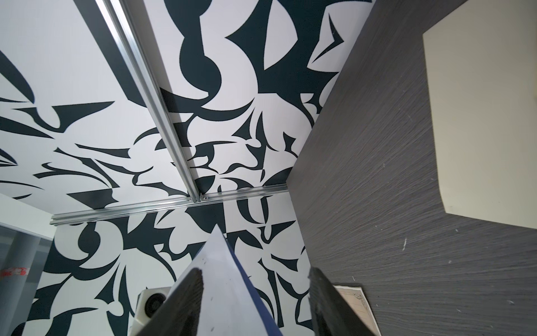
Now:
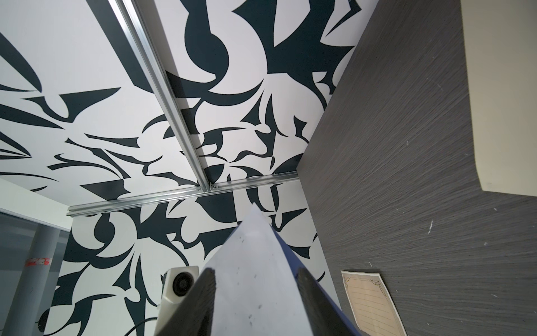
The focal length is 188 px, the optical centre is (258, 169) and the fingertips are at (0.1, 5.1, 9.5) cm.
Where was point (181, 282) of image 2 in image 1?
[154, 303]
